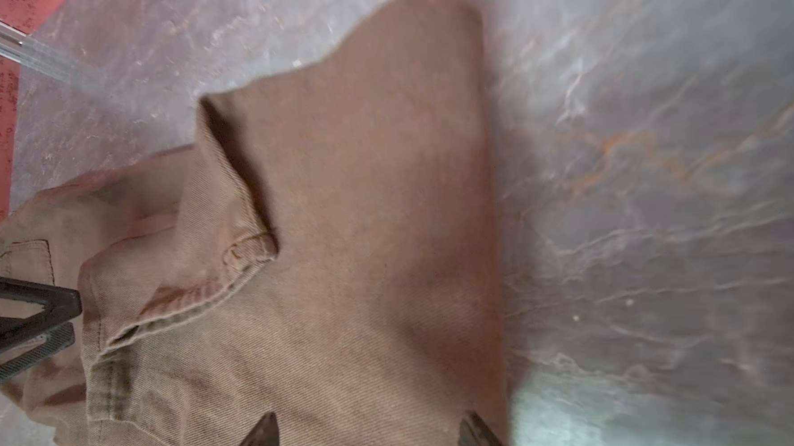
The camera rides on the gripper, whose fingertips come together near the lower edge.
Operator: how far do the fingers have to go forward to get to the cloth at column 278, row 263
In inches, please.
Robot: 3 in
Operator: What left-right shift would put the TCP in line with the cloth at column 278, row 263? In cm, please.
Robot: Left by 5 cm
